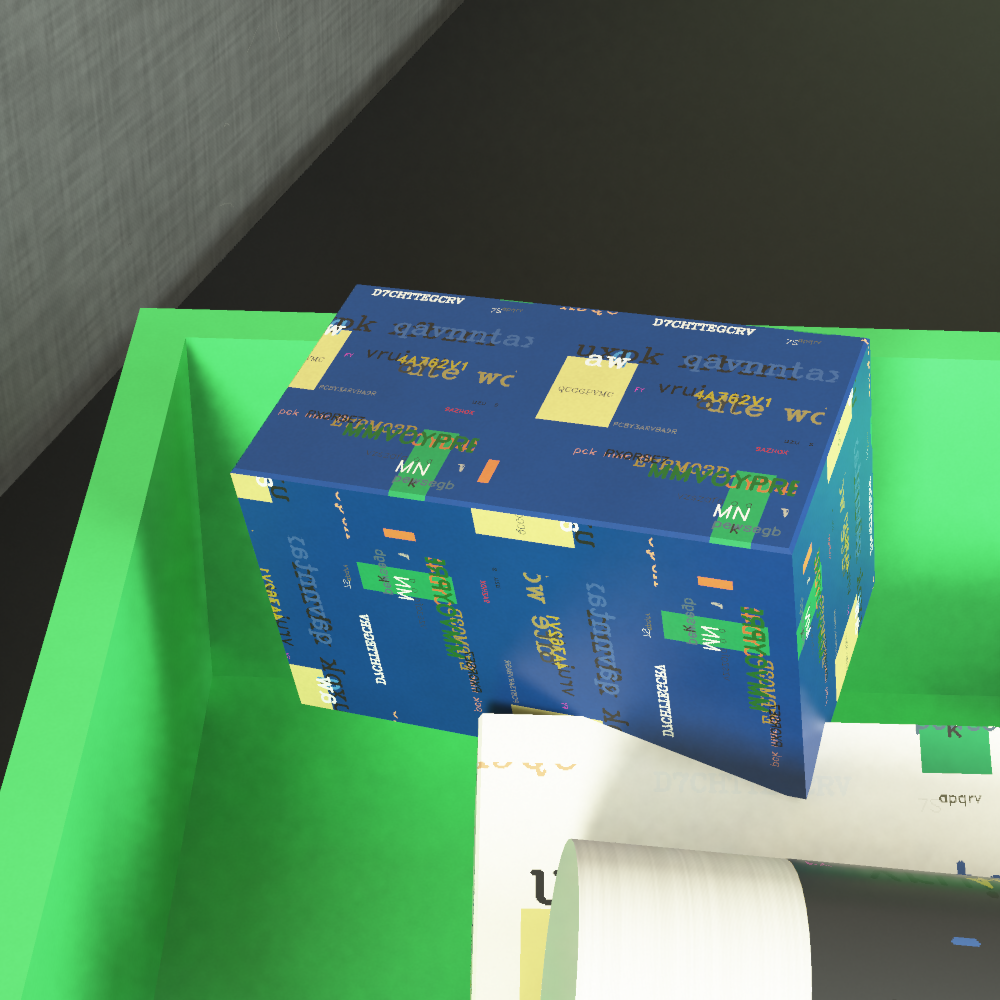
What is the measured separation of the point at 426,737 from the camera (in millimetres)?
556

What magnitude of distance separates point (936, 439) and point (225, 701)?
21.3cm

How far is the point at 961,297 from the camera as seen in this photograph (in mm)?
764

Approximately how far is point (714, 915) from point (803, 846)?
7.5 cm

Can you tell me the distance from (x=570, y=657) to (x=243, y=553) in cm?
16.4

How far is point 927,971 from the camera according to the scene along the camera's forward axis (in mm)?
335

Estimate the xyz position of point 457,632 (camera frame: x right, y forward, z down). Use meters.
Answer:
(-0.009, 0.414, 0.028)

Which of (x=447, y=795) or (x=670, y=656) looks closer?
(x=670, y=656)

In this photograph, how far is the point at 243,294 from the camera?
0.750m

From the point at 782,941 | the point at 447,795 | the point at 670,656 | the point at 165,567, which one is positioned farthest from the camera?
the point at 447,795

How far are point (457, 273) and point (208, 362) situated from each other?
0.271 m

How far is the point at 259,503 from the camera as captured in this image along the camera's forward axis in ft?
1.340

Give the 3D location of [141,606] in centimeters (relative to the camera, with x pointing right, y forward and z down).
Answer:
(-8.2, 44.7, 2.4)

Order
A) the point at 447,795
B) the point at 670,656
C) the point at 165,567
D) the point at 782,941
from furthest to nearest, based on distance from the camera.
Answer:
the point at 447,795 → the point at 165,567 → the point at 670,656 → the point at 782,941

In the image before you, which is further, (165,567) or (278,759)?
(278,759)

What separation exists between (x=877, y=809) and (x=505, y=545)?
98 mm

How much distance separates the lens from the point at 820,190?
0.830m

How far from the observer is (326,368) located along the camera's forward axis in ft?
1.397

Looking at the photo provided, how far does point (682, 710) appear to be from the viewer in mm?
406

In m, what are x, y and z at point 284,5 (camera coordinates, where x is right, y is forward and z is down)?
(-0.089, 0.811, -0.205)

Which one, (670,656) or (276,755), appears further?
(276,755)

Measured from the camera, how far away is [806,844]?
0.408m

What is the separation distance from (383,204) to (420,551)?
0.431 m
